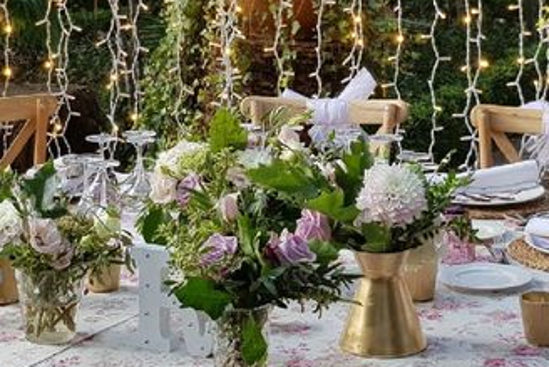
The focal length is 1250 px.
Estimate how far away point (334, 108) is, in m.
3.14
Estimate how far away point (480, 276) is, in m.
2.02
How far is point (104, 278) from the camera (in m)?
2.01
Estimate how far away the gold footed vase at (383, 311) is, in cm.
167.8
